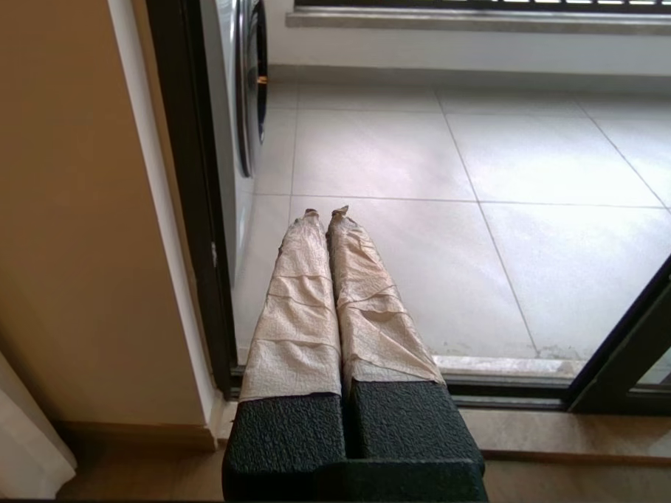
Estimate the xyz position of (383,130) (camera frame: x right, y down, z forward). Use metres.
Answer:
(0.171, -0.453, 1.839)

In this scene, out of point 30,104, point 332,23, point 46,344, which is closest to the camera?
point 30,104

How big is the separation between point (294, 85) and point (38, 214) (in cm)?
167.4

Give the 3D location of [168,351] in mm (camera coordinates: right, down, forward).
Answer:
(-257, 154, 715)

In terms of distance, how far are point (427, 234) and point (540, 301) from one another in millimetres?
347

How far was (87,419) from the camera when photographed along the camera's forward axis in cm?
87.8

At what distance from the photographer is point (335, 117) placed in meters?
1.883

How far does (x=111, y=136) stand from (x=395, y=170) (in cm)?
129.4

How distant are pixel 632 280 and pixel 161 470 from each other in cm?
128.5

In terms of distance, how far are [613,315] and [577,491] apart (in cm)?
53.2

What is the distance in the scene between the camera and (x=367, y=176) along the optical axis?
163.8 centimetres

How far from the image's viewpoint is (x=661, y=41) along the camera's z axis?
208.2 centimetres

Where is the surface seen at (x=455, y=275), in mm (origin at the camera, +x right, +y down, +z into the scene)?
(319, 66, 1348)

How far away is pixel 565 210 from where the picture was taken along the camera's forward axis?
1578mm

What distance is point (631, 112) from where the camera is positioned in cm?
201.3

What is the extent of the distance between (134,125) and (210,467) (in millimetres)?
716

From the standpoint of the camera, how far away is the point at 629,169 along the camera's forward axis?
5.759ft

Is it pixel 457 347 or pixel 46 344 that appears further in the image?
pixel 457 347

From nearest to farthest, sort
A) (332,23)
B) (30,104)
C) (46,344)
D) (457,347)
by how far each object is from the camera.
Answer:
(30,104) → (46,344) → (457,347) → (332,23)

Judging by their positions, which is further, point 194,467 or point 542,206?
point 542,206

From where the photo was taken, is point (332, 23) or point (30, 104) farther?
point (332, 23)

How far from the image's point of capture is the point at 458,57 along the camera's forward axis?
6.747ft

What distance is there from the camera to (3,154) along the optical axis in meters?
0.459
